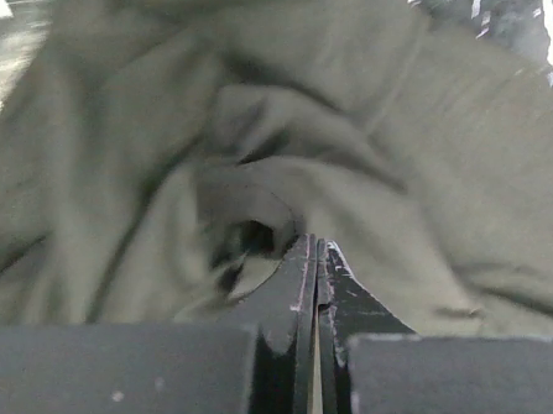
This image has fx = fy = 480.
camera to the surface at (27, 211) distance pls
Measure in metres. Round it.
about 0.20m
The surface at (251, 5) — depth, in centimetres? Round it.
about 16cm
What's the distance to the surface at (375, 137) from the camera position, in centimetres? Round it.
about 20cm
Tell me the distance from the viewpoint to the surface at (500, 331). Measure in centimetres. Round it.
about 26cm
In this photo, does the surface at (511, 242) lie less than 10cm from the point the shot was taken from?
no
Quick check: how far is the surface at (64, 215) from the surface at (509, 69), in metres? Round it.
about 0.19m
